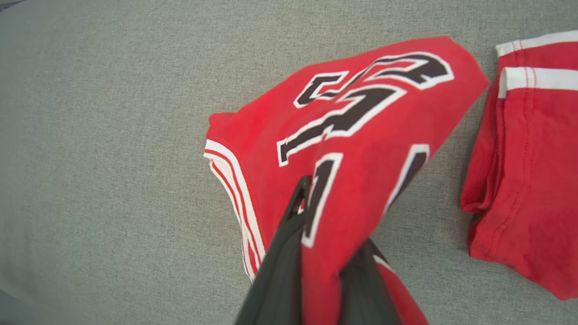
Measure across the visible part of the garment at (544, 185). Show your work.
True size ≈ 18.3 cm
Edges: (544, 36), (544, 286)
Apparent size = 286 - 36 = 250 px
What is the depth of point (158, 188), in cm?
25.9
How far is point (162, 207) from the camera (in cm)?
25.7
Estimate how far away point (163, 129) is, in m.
0.262
